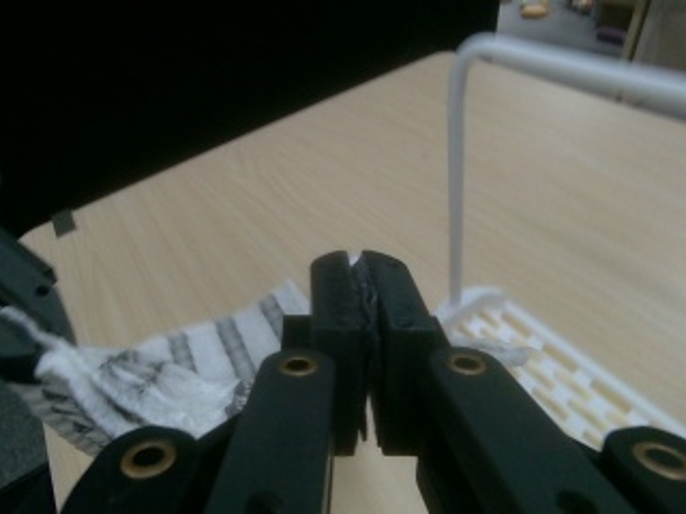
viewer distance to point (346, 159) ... 48.4 cm
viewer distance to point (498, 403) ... 6.2 cm
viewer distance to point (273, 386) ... 6.4 cm
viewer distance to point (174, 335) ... 33.2 cm
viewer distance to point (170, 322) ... 35.0 cm
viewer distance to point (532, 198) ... 40.7 cm
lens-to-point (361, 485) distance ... 25.1 cm
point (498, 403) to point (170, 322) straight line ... 32.7 cm
